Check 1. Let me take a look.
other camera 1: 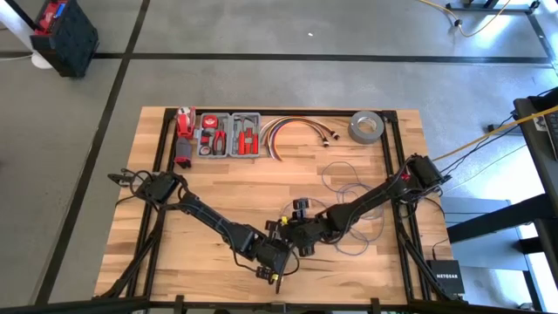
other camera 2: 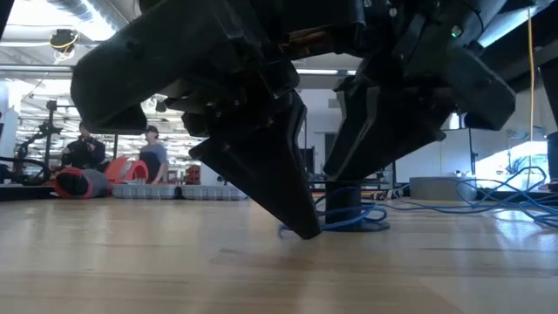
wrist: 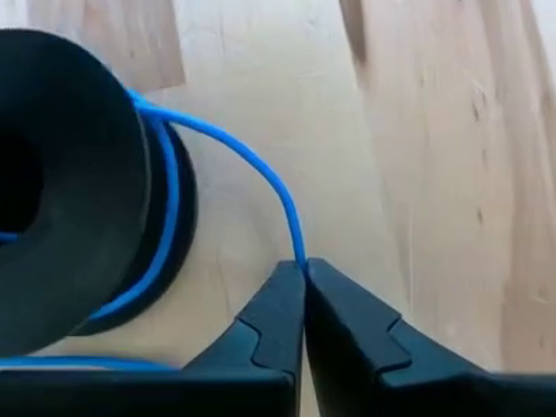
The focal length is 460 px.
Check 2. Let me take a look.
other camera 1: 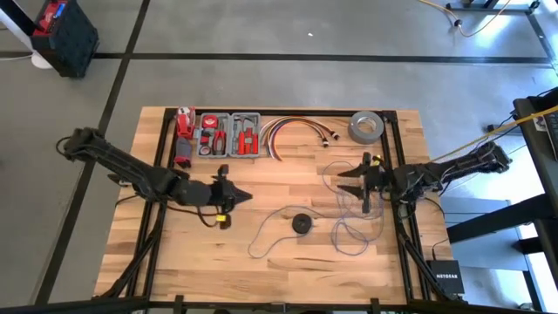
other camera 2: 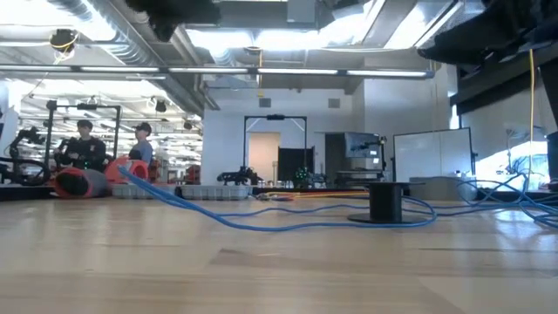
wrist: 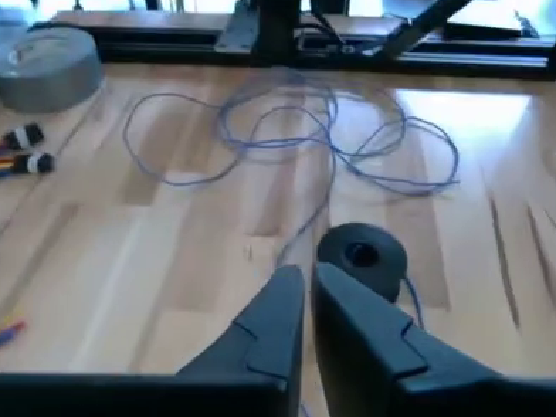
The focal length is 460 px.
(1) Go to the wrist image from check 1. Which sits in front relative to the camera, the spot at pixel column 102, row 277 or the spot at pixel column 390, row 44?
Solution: spot at pixel column 102, row 277
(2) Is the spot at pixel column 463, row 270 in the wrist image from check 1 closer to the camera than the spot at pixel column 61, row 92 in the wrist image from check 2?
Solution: Yes.
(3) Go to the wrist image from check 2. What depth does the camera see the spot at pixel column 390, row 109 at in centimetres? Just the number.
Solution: 55.9
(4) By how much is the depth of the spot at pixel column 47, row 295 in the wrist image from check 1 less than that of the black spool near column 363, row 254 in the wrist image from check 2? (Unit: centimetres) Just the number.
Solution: 27.1
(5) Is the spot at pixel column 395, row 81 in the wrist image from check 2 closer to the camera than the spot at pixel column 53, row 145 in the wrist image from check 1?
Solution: No.
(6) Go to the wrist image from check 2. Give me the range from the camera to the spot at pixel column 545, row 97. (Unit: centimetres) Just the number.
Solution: 58.3
